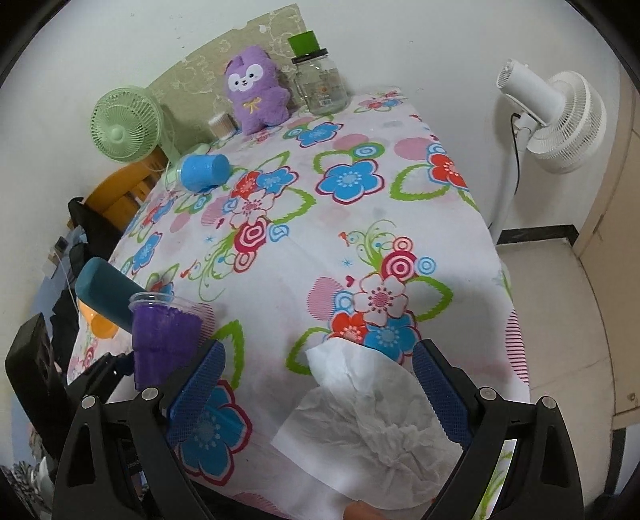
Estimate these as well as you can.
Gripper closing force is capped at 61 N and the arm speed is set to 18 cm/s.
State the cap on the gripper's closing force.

The closing force is capped at 61 N.

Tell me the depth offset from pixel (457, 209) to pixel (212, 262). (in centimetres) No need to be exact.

The offset in depth of pixel (212, 262) relative to pixel (457, 209) is 7cm.

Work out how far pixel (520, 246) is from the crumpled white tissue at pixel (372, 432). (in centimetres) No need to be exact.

A straight line from pixel (520, 246) to the crumpled white tissue at pixel (372, 432) would be 115cm long.

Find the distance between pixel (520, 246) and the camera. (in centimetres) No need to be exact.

Pixel (520, 246) sits 83cm from the camera.

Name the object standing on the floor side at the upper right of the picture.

It is a white fan.

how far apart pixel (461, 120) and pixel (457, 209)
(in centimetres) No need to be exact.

The straight-line distance between pixel (461, 120) and pixel (457, 209) is 53cm.

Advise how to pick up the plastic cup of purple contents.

Grip gently and keep upright

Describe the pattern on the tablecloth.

Colourful flowers, leaves and swirls

